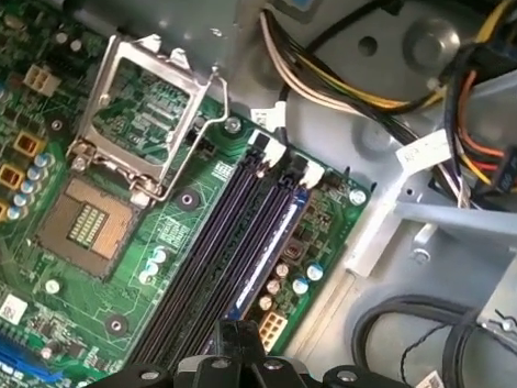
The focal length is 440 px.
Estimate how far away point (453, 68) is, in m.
0.170
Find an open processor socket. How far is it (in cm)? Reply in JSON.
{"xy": [91, 219], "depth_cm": 21.9}
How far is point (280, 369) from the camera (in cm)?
11.9
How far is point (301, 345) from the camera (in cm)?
23.9
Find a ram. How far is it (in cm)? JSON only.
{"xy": [271, 246], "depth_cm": 19.7}
